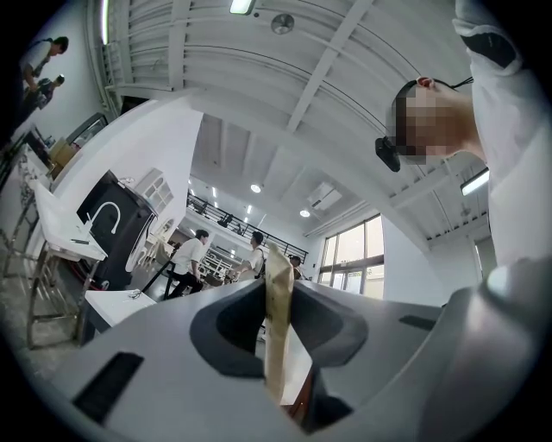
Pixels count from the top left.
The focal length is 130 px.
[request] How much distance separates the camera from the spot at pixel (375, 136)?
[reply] 1.11 m
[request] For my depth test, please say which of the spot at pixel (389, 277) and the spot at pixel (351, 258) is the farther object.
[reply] the spot at pixel (351, 258)
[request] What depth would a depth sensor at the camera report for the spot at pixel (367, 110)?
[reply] 0.92 m
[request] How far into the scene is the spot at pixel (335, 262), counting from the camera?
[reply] 5.17 m
